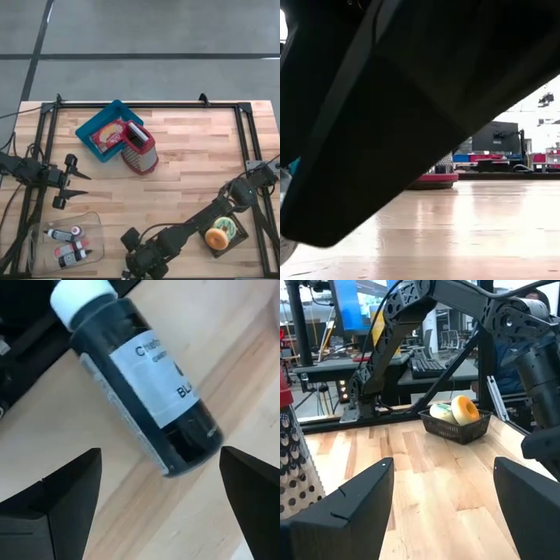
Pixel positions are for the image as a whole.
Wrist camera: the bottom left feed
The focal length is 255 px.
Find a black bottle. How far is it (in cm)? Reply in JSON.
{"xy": [144, 389], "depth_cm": 10.3}
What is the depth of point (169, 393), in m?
0.103
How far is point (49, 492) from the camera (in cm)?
6.8
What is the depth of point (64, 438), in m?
0.127
